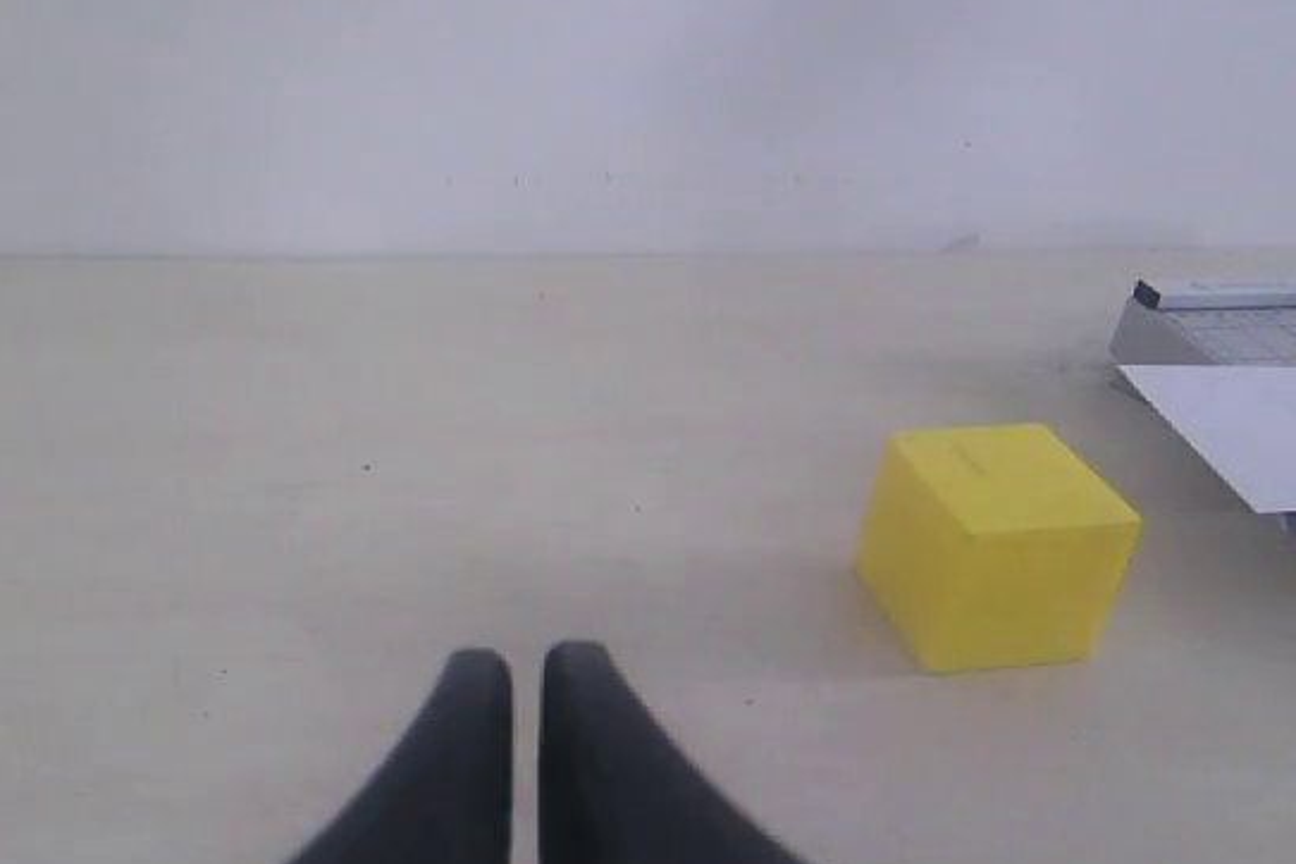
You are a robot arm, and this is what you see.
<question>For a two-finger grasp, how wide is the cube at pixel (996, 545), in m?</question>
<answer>The cube at pixel (996, 545): about 0.091 m.</answer>
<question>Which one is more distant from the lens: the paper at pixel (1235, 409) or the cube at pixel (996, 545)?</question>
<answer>The paper is further.</answer>
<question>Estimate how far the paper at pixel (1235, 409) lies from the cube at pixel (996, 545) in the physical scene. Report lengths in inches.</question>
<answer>Estimated: 7.7 in.</answer>
